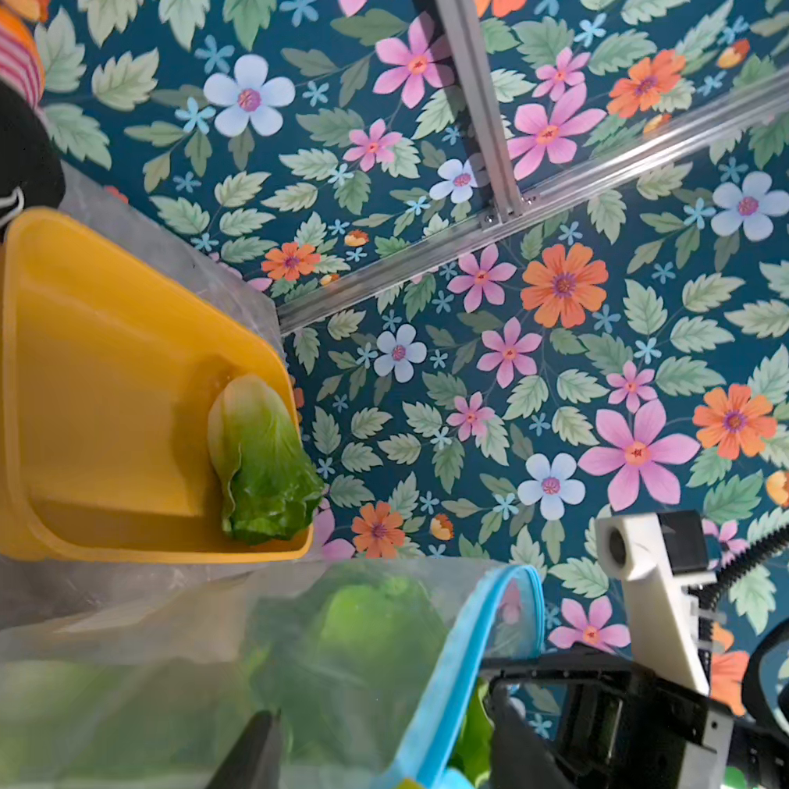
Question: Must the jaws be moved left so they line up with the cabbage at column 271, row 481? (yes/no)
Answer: Yes.

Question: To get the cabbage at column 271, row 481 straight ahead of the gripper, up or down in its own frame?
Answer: It's down in the gripper's frame.

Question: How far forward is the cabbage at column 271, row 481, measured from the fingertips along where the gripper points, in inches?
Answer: Estimated 15.3 inches.

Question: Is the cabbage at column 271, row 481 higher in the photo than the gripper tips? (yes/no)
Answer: Yes.

